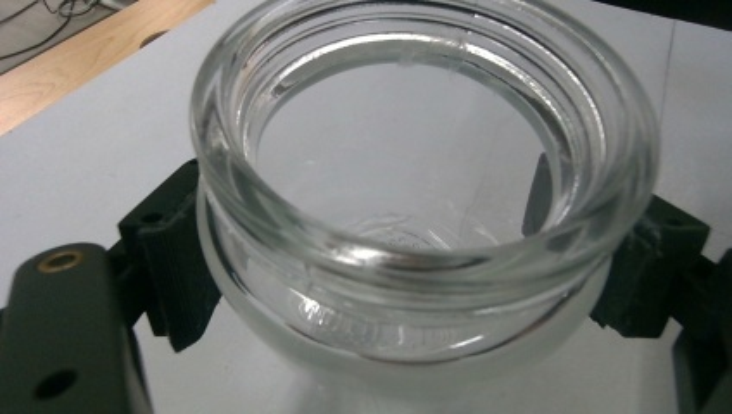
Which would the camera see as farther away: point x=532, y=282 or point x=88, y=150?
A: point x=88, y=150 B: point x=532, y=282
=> A
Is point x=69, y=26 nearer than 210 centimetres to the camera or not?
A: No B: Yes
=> B
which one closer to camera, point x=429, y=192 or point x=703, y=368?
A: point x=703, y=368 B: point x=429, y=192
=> A
